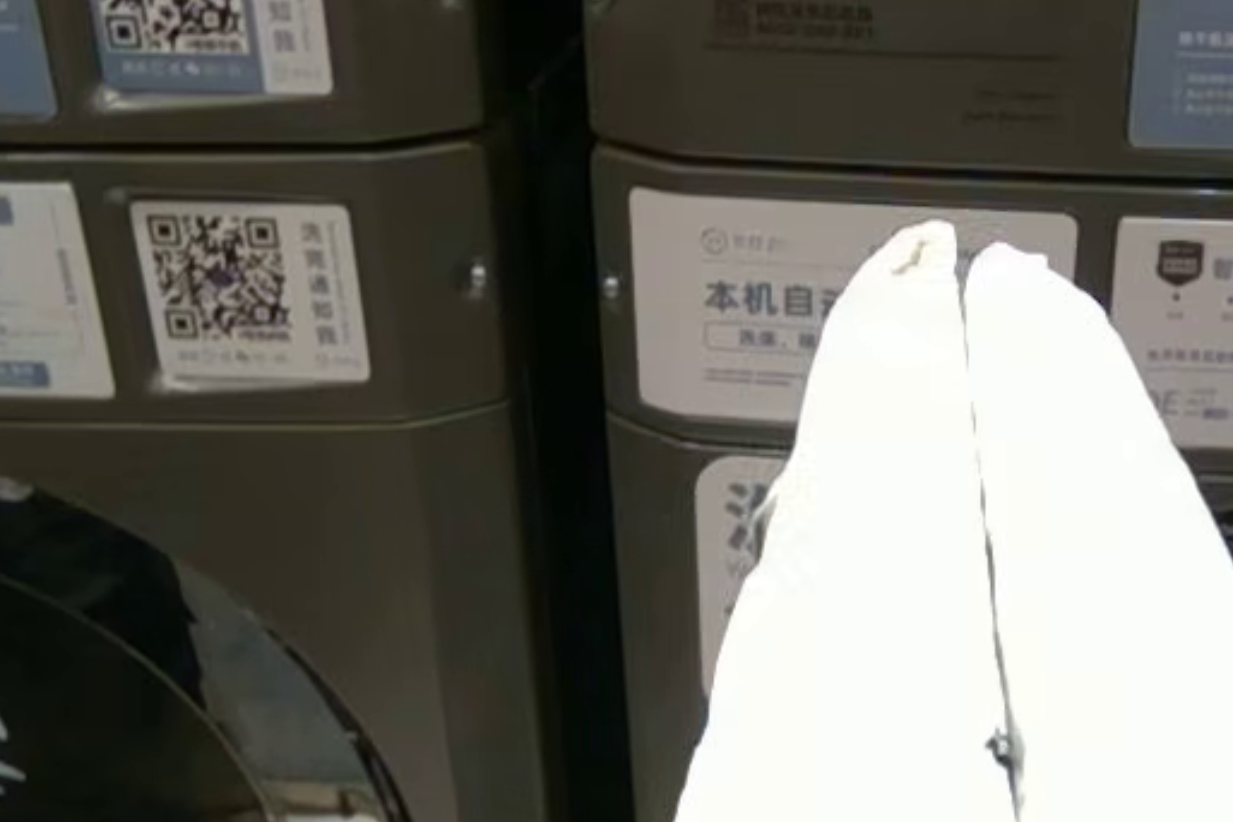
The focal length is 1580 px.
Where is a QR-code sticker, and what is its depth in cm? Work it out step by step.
Pixel: (243, 258)
Endpoints: (146, 294), (355, 291)
Span in the image = √((355 - 146)² + (294 - 291)²) = 209 px
Actual span ≈ 9.4 cm
Depth = focal length × actual span / span in the image = 1580 × 9.4 / 209 = 71.1 cm
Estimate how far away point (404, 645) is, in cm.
79.9
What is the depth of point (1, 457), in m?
0.749
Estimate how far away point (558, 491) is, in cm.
81.3
